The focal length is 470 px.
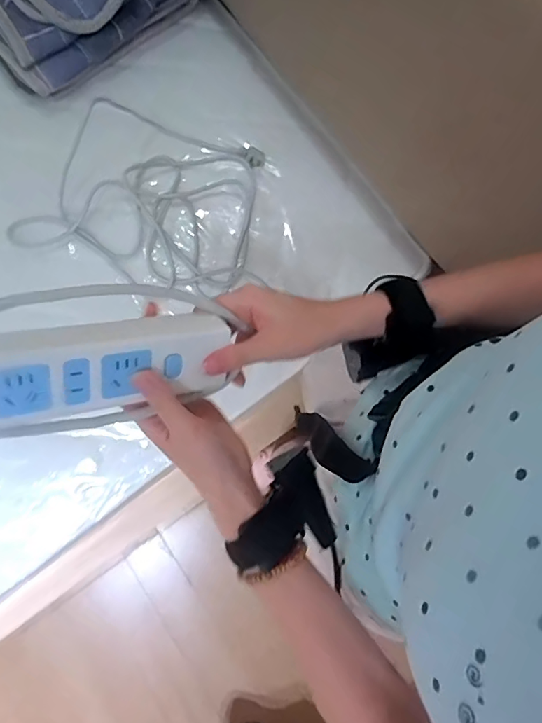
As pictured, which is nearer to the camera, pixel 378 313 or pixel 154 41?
pixel 378 313

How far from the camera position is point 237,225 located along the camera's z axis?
83.0 centimetres

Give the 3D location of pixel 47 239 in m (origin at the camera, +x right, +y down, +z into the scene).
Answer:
(-0.391, -0.215, 0.775)

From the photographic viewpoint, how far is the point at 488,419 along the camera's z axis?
23.5 centimetres

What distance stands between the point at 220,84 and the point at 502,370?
0.85 meters

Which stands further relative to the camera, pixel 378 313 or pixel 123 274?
pixel 123 274

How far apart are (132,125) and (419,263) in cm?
58.0

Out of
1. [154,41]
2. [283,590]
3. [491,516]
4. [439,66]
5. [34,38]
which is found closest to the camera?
[491,516]

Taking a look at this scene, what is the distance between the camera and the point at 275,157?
834 mm

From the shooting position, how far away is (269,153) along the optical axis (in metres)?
0.83

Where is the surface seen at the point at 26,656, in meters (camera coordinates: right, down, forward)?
(-0.635, 0.752, 1.226)

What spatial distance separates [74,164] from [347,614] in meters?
0.82

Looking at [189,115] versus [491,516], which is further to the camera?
[189,115]

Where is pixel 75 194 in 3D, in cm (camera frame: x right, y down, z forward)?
(-36.5, -31.3, 82.1)

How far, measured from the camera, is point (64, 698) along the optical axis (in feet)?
3.99

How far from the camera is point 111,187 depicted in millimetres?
805

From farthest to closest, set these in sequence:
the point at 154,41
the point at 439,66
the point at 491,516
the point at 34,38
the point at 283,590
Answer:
the point at 154,41, the point at 34,38, the point at 439,66, the point at 283,590, the point at 491,516

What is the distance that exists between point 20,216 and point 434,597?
86.4cm

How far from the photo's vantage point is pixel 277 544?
342 millimetres

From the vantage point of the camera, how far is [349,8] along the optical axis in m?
0.61

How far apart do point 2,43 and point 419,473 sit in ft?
3.23

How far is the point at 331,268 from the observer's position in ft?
2.77

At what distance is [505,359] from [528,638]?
0.12m
